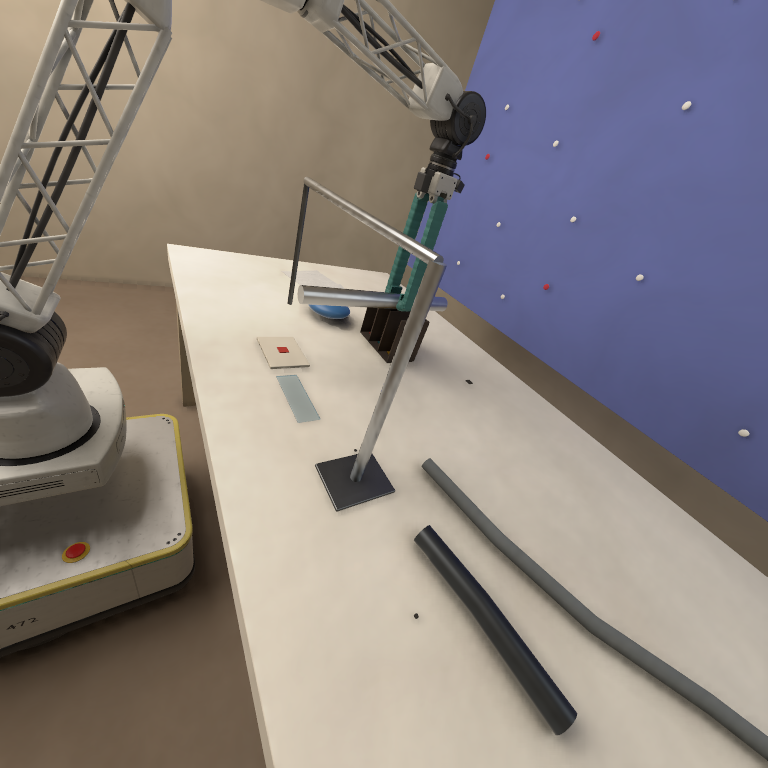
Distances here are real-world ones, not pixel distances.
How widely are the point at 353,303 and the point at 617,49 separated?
1397 mm

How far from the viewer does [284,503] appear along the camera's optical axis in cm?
51.5

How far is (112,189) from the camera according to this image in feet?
6.358

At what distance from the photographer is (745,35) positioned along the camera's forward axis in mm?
922

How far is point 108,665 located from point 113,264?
2.302m

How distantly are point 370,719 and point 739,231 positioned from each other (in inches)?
58.11

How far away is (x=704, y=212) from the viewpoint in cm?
101.9

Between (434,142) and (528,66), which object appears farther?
(528,66)

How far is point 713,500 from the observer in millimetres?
1831

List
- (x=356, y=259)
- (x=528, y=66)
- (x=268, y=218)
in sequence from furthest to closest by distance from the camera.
1. (x=356, y=259)
2. (x=268, y=218)
3. (x=528, y=66)

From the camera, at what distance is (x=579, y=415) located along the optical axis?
7.829ft

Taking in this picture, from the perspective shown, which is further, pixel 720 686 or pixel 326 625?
pixel 720 686

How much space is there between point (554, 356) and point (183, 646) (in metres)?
1.646

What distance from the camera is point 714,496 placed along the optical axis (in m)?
1.826

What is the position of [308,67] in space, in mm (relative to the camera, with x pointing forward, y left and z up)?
(2033, 473, 1985)

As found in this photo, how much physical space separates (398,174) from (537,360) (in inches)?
75.89

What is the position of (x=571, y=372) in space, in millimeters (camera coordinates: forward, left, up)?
(1389, -803, 49)

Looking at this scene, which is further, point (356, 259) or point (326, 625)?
point (356, 259)

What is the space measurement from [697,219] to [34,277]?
3.306 m

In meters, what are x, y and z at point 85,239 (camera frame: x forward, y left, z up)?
(2.015, 1.855, 0.898)

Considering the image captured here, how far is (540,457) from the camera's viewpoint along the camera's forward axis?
0.817m

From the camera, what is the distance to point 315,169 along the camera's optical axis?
7.863 ft

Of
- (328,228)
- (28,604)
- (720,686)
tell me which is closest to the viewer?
(720,686)
